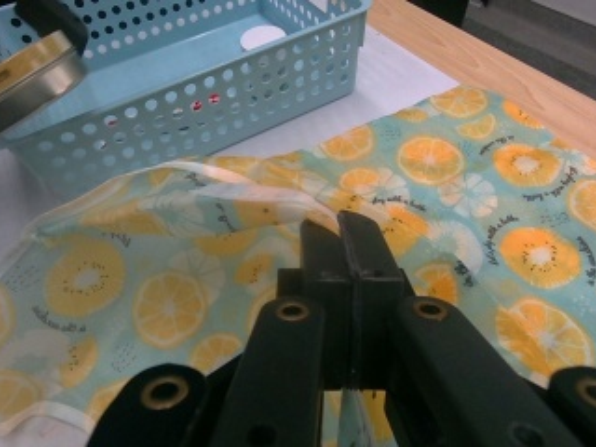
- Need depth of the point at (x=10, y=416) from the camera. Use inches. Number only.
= 8.9
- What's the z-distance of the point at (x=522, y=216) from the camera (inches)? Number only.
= 11.0
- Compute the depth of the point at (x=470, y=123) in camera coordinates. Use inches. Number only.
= 13.2
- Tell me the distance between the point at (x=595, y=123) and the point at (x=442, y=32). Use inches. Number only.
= 7.8
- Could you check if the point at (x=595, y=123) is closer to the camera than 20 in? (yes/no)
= Yes
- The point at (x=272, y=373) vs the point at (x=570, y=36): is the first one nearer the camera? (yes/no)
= Yes
